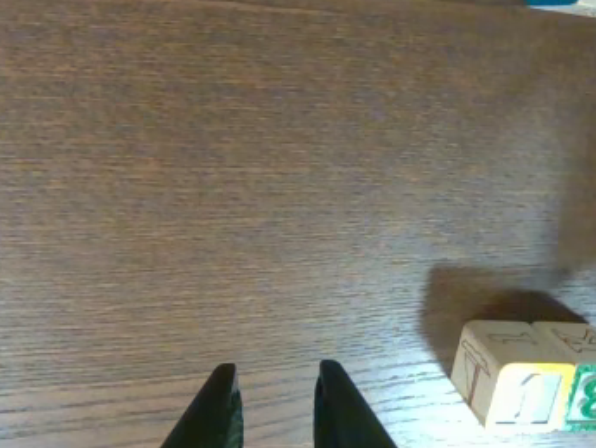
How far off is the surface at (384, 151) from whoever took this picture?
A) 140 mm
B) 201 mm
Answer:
B)
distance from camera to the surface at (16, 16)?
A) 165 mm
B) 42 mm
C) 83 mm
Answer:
A)
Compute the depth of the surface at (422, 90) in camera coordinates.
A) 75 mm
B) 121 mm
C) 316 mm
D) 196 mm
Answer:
D)
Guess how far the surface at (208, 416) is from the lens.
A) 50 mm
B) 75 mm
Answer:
B)
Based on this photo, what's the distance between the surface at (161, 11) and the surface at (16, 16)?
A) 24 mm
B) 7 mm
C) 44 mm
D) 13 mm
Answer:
C)
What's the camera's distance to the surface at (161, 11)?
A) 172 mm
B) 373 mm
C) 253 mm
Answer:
A)
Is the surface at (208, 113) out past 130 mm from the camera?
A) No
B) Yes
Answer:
B)
